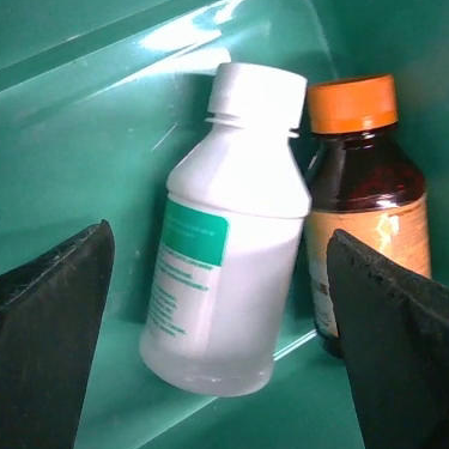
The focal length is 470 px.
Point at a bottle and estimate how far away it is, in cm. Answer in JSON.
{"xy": [237, 193], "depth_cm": 13.4}
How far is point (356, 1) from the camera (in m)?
0.157
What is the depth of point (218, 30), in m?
0.166
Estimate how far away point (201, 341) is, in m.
0.140
